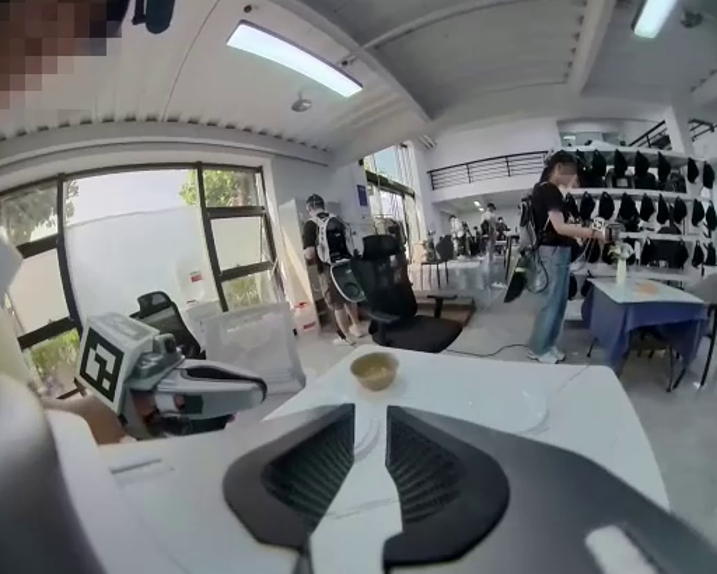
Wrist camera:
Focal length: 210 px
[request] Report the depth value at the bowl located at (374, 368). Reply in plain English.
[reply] 0.5 meters from the camera.
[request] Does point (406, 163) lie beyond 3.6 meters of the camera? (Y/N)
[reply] Y
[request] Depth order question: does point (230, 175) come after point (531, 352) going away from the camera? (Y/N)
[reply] Y
